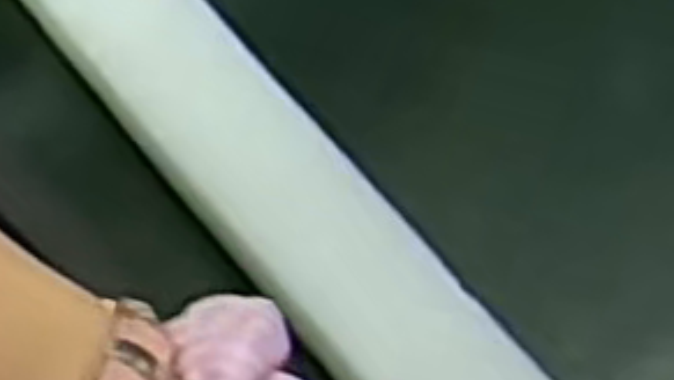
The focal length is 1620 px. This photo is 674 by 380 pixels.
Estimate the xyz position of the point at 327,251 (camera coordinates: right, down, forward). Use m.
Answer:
(-0.004, 0.023, 0.608)

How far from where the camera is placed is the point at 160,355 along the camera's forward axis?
350 mm

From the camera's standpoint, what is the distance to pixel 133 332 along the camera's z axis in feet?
1.150

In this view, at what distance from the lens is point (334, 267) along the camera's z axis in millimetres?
607

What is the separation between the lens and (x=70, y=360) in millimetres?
336

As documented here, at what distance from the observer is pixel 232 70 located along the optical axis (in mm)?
645

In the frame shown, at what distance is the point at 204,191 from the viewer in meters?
0.620

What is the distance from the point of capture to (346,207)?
2.005 ft

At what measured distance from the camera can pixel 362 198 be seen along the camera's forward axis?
615 millimetres

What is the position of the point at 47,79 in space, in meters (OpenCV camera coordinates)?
(-0.120, -0.046, 0.662)

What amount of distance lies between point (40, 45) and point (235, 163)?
0.115 meters

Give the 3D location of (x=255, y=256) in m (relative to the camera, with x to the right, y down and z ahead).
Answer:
(-0.031, 0.025, 0.610)

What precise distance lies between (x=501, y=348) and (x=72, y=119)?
192 millimetres

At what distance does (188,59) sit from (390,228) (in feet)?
0.360

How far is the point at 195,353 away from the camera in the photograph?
13.80 inches
